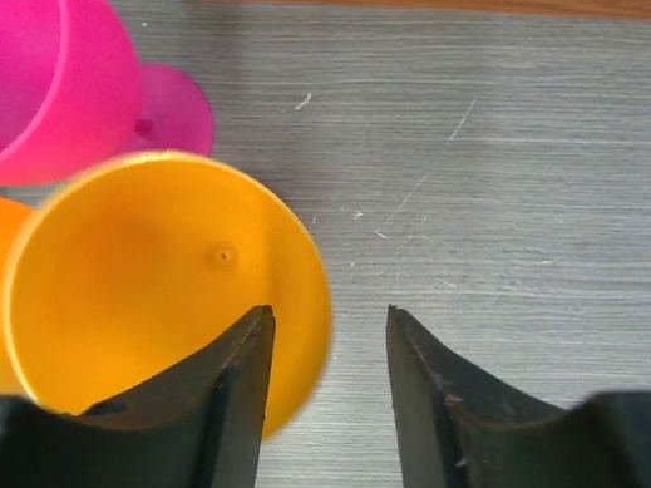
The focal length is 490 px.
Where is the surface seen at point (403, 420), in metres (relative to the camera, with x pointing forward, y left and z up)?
(0.107, -0.017, -0.039)

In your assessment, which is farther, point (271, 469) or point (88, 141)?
point (271, 469)

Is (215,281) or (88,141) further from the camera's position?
(215,281)

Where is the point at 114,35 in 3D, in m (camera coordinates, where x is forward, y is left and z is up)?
(0.155, 0.065, 0.065)

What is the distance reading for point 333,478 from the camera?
301mm

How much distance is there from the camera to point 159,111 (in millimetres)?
290

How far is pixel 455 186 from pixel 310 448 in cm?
18.2

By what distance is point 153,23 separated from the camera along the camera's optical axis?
28.8 cm

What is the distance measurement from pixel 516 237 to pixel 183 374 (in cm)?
24.3

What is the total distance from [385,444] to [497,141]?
0.638 ft

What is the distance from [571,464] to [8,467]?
0.042m

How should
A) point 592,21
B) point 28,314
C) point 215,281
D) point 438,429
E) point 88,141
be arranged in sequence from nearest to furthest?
point 438,429
point 28,314
point 88,141
point 215,281
point 592,21

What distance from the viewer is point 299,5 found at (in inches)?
11.20

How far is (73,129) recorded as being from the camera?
0.143 metres

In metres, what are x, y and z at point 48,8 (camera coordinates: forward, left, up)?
(0.184, 0.102, 0.087)

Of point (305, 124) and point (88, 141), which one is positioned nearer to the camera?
point (88, 141)

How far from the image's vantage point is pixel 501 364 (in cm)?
29.4

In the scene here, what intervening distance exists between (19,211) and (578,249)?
282mm

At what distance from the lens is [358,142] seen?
0.946ft

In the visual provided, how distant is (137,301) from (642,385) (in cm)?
29.4

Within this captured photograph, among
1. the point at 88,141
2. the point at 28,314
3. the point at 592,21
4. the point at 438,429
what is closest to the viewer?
the point at 438,429

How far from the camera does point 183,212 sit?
16.2cm

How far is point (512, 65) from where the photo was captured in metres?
0.283
